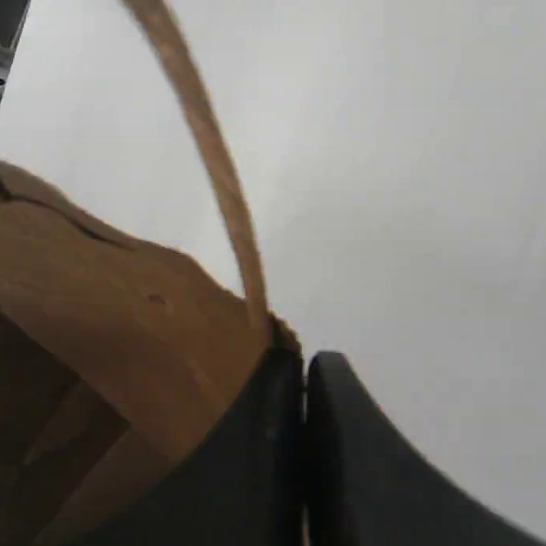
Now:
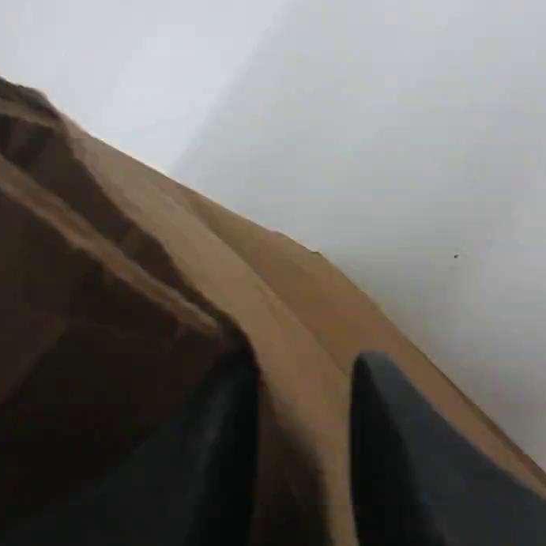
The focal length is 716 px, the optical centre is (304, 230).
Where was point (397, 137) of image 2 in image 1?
[536, 186]
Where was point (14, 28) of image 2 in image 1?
[171, 150]
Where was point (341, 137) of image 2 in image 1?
[475, 197]
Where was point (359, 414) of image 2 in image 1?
on the gripper
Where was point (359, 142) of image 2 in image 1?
[495, 199]
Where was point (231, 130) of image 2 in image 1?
[365, 210]
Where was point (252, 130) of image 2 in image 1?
[385, 207]
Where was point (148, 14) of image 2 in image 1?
[275, 110]
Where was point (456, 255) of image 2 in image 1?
out of view
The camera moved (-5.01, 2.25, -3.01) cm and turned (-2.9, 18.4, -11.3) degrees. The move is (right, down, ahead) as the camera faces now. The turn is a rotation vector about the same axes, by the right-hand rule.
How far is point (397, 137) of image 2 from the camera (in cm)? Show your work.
In image 1: (536, 186)
Lens distortion: small
Without the rotation = (536, 186) rotated by (2.9, -18.4, 11.3) degrees = (307, 175)
Parallax in x = 307 - 397 = -90 px
Pixels from centre = 307 - 304 = 3 px
Depth = (focal length * move right - pixels from centre * move ahead) / parallax = (716 * (-5.01) - 3 * (-3.01)) / (-90) = (-3587.16 - (-9.03)) / (-90) = -3578.13 / (-90) = 39.8 cm
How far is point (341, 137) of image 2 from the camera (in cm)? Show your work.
In image 1: (475, 197)
Lens distortion: small
Without the rotation = (475, 197) rotated by (2.9, -18.4, 11.3) degrees = (250, 173)
Parallax in x = 250 - 341 = -91 px
Pixels from centre = 250 - 304 = -54 px
Depth = (focal length * move right - pixels from centre * move ahead) / parallax = (716 * (-5.01) - (-54) * (-3.01)) / (-91) = (-3587.16 - 162.54) / (-91) = -3749.7 / (-91) = 41.2 cm
